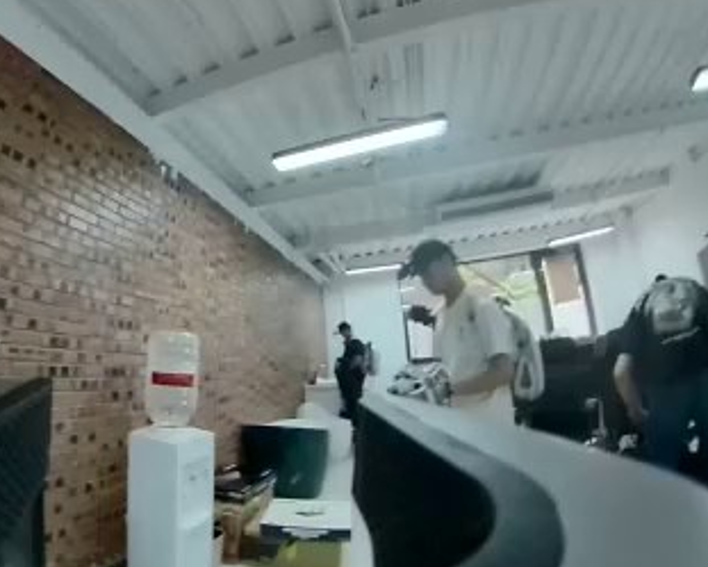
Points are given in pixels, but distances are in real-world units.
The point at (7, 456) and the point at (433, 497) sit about 0.083 m from each other.
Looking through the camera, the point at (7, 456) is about 0.043 m away.
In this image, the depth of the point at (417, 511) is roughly 0.070 m.
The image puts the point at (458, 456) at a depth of 0.064 m.
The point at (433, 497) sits 0.066 m from the camera.
